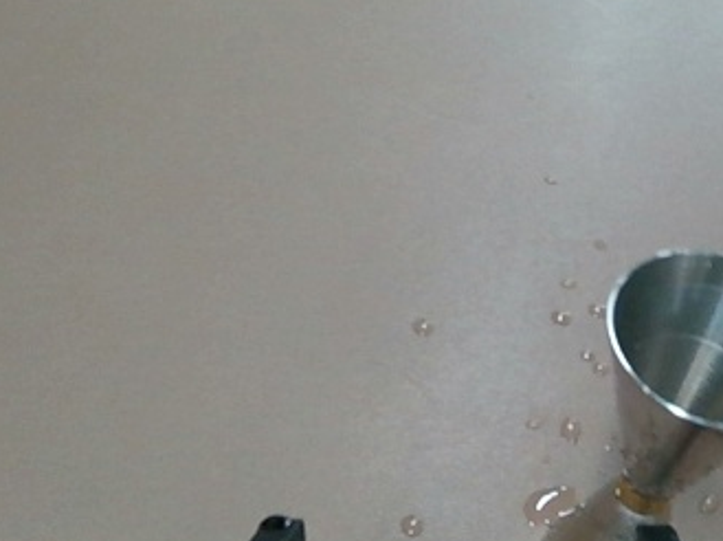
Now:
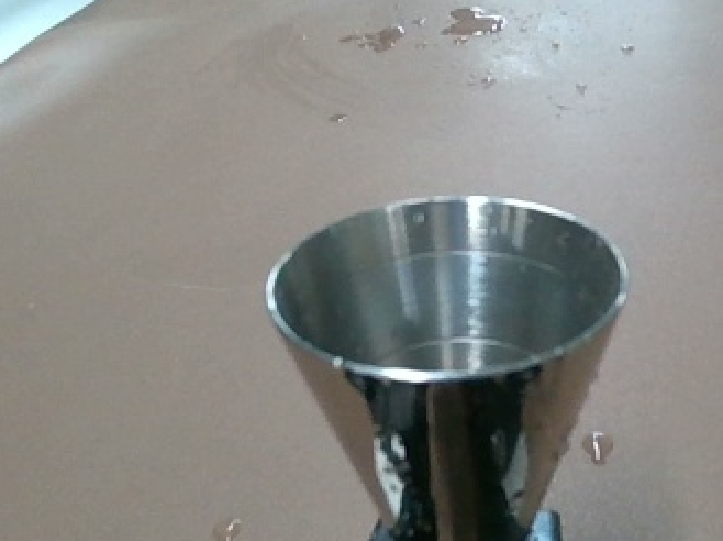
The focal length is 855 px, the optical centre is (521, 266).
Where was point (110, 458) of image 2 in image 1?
[338, 237]
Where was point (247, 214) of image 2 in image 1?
[455, 45]
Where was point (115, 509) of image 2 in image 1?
[342, 280]
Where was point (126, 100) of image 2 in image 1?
out of view
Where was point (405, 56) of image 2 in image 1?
out of view
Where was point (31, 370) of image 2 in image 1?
[275, 135]
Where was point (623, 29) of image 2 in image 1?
out of view
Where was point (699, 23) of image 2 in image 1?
out of view
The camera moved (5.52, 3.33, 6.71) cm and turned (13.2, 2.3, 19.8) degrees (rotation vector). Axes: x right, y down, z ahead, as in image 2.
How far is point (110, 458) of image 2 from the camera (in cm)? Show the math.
Same point in image 1: (338, 237)
Lens distortion: small
Corrected for the turn = (338, 237) rotated by (-13.2, -2.3, -19.8) degrees = (332, 506)
Disparity in x = 332 − 110 = 222 px
Pixels from centre = 332 − 521 = -189 px
Depth = (focal length × move right − pixels from centre × move ahead) ÷ disparity = (855 × 5.52 − (-189) × 6.71) ÷ 222 = (4719.6 − (-1268.19)) ÷ 222 = 5987.79 ÷ 222 = 27.0 cm
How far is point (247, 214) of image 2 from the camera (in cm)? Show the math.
Same point in image 1: (455, 45)
Lens distortion: small
Corrected for the turn = (455, 45) rotated by (-13.2, -2.3, -19.8) degrees = (387, 282)
Disparity in x = 387 − 247 = 140 px
Pixels from centre = 387 − 521 = -134 px
Depth = (focal length × move right − pixels from centre × move ahead) ÷ disparity = (855 × 5.52 − (-134) × 6.71) ÷ 140 = (4719.6 − (-899.14)) ÷ 140 = 5618.74 ÷ 140 = 40.1 cm
